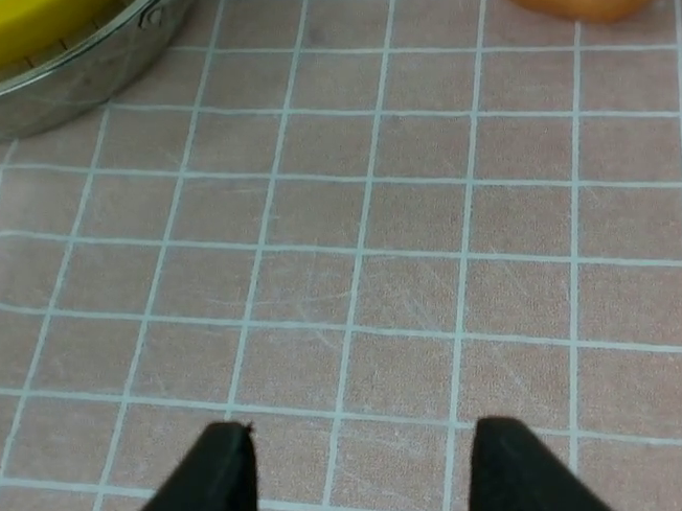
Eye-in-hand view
- Could you figure out which of the spot at (430, 107) and the spot at (275, 453) is farther away?
- The spot at (430, 107).
- How far does the spot at (359, 60) lie from the point of view of this shot (inches)?
- ~19.6in.
- What distance is the spot at (505, 199) from the camera at (inches)?
- ~17.4in.
- Please give distance of the spot at (505, 199) from the spot at (430, 107). (Unit: inches)
- ~2.6in.
- In this picture, how far from the camera is the spot at (301, 196) (inches)?
- ~18.2in.
